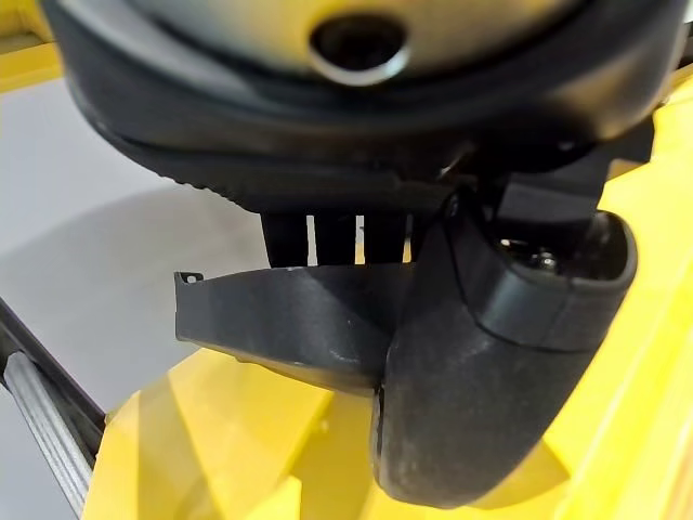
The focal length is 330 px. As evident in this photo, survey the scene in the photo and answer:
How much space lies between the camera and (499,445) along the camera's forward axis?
7.4cm

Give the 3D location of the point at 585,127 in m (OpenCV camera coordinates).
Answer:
(0.036, -0.024, 0.054)

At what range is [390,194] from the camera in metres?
0.076

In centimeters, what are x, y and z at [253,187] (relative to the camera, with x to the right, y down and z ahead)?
(-2.3, -1.8, 7.0)

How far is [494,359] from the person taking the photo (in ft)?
0.214

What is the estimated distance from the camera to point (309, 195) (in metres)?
0.077

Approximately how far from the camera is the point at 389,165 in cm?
6.2

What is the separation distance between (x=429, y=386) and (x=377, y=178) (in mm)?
46

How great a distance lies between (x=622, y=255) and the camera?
0.204 ft

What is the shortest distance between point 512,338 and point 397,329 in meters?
0.028

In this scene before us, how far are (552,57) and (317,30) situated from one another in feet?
0.108

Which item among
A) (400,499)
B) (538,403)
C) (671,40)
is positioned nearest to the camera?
(671,40)

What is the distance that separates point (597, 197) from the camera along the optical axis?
0.199 ft

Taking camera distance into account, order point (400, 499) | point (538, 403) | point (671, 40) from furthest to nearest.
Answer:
point (400, 499)
point (538, 403)
point (671, 40)

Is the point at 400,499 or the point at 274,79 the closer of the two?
the point at 274,79

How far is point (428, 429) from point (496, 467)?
0.018 meters

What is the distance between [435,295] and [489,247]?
1.7cm

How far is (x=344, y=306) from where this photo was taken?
9.1cm

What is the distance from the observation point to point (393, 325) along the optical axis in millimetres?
86

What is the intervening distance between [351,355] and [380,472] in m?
0.034

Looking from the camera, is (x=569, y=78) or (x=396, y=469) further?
(x=396, y=469)

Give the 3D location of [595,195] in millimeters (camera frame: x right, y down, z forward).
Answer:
(42, -14, 60)
